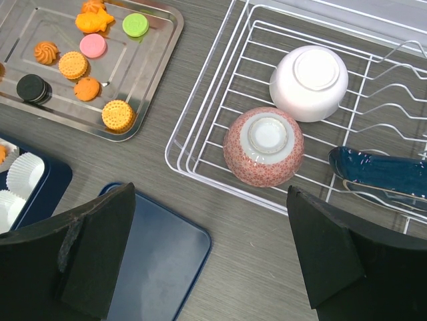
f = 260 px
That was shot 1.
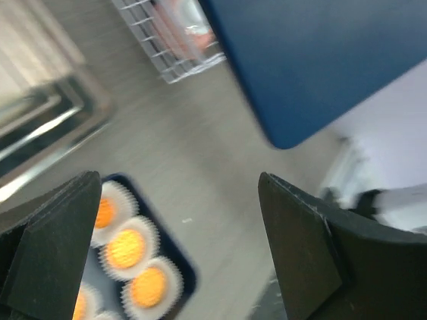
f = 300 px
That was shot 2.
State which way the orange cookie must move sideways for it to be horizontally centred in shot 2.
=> right
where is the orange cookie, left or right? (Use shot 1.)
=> left
